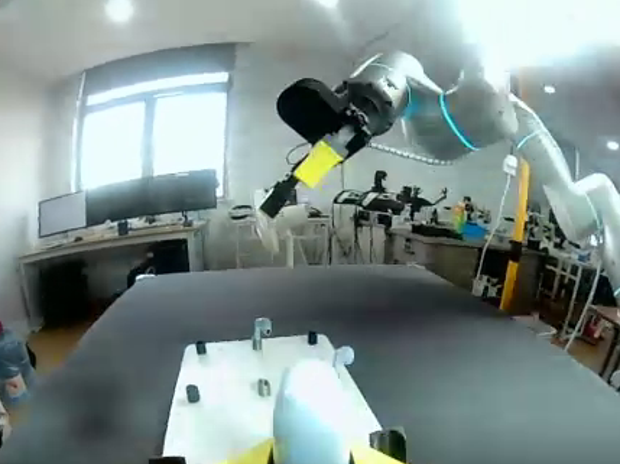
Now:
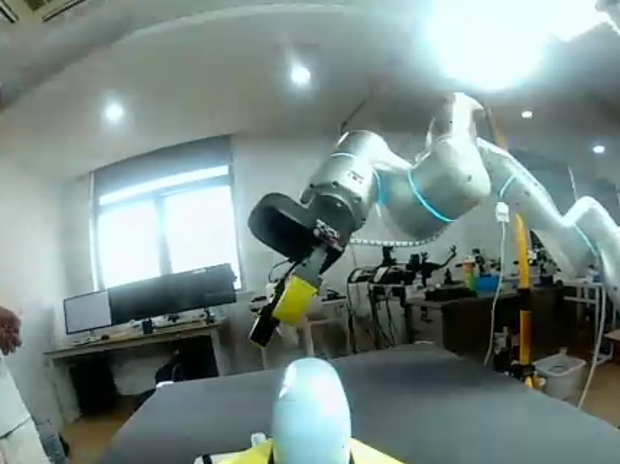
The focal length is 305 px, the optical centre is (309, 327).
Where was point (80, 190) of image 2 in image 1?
[68, 89]
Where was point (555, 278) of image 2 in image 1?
[542, 244]
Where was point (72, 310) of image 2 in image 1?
[47, 212]
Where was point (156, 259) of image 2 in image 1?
[139, 161]
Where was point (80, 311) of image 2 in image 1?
[54, 213]
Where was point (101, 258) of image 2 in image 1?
[83, 159]
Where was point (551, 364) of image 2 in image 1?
[523, 324]
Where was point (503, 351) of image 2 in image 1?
[482, 298]
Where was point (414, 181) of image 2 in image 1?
[445, 104]
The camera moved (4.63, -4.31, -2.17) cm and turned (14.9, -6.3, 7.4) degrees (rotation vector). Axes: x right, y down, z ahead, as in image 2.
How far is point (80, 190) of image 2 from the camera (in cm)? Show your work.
Same point in image 1: (68, 89)
Lens distortion: too large to triangulate
Estimated depth ≈ 228.0 cm
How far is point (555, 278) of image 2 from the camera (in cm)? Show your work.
Same point in image 1: (542, 244)
Lens distortion: too large to triangulate
Estimated depth ≈ 164.7 cm
